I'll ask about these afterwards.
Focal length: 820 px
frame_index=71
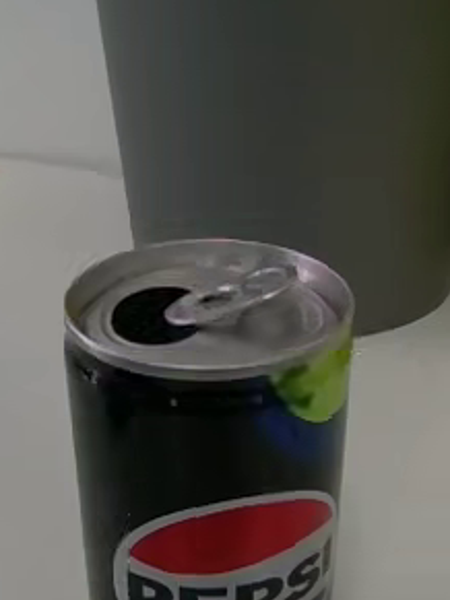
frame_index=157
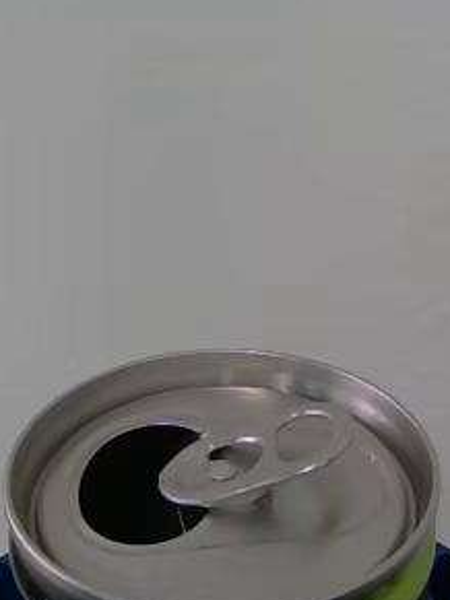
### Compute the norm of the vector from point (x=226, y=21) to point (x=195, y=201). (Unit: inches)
1.9in

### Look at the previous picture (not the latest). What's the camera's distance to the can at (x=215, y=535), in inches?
5.4in

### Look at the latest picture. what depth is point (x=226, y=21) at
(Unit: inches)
7.8in

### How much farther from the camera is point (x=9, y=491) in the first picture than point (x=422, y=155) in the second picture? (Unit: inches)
2.7in

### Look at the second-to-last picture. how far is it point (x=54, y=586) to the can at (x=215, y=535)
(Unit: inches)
4.0in

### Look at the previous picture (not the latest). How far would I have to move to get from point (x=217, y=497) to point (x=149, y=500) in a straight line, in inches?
0.5in

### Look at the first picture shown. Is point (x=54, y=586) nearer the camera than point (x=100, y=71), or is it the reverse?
point (x=54, y=586)

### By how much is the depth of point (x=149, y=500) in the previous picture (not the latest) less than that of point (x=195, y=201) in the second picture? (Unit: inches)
3.4in

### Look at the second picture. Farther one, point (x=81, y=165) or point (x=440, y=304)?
point (x=81, y=165)

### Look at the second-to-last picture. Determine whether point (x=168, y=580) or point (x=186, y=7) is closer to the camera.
point (x=168, y=580)

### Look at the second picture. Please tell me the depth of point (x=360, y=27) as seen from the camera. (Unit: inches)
7.3in

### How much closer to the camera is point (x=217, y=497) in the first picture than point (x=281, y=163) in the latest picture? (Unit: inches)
2.9in

